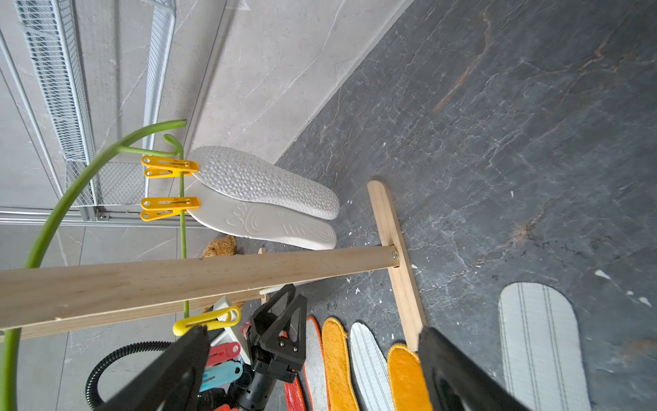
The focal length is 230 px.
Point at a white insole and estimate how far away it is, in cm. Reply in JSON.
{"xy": [238, 174], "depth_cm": 31.0}
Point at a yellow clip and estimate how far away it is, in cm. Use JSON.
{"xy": [210, 315], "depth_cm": 21.8}
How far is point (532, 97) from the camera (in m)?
0.229
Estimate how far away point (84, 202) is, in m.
0.609
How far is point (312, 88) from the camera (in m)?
0.468
